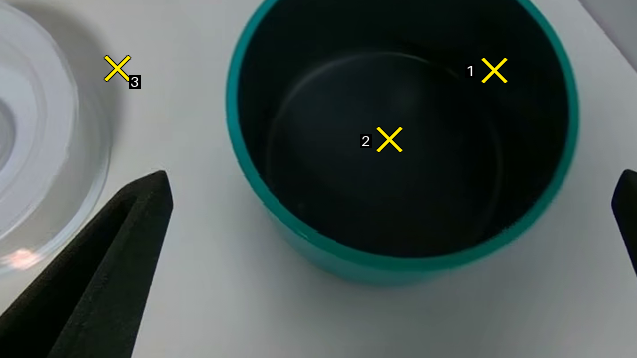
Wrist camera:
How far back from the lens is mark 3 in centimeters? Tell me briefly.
Somewhere near 26.6 cm.
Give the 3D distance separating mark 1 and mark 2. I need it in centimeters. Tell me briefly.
About 5.2 cm.
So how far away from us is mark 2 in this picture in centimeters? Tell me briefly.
The camera is 25.4 cm from mark 2.
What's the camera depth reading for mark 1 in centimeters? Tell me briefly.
That's 23.6 cm.
